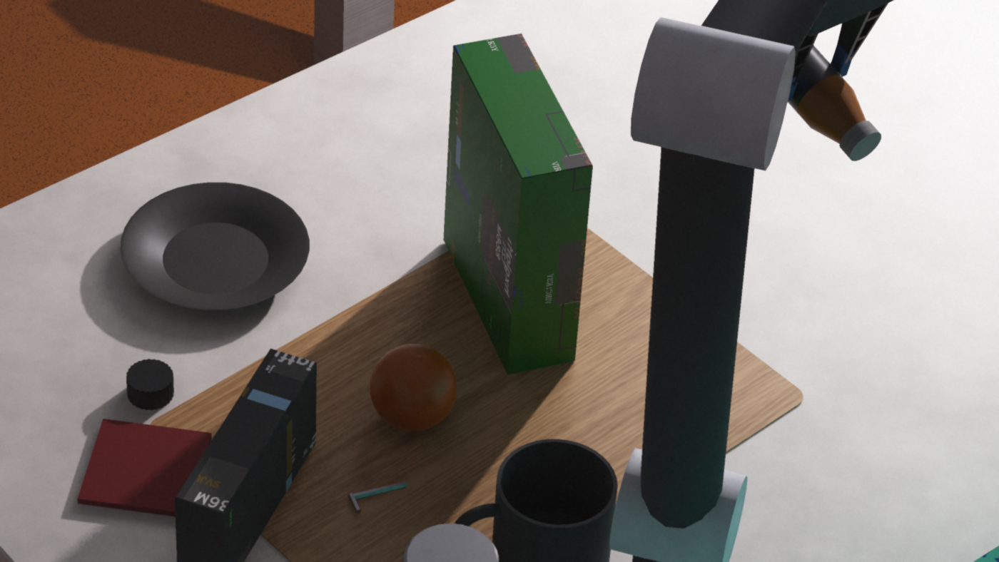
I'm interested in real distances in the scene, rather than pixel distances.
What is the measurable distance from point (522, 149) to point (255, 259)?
0.302 meters

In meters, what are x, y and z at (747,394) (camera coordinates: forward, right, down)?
(2.434, 0.194, 0.088)

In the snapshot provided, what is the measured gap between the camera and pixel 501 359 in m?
2.444

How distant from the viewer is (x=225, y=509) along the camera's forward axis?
86.66 inches

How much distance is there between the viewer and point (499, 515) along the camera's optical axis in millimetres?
2242

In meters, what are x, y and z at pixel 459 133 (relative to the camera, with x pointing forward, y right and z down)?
(2.437, -0.032, -0.115)

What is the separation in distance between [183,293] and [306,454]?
19.9 centimetres

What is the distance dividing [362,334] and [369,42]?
1.208 feet

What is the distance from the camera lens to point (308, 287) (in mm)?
2500

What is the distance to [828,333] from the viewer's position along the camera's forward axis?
2.491 meters

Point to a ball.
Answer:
(413, 387)

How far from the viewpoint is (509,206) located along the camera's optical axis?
233.9cm

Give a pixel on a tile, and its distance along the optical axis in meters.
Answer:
[140,466], 2.339 meters

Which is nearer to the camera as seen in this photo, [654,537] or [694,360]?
[694,360]

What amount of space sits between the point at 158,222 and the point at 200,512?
39.3 centimetres

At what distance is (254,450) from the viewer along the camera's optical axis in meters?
2.243

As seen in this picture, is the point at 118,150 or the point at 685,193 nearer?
the point at 685,193

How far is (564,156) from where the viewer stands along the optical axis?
2.315 metres

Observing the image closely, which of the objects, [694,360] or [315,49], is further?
[315,49]
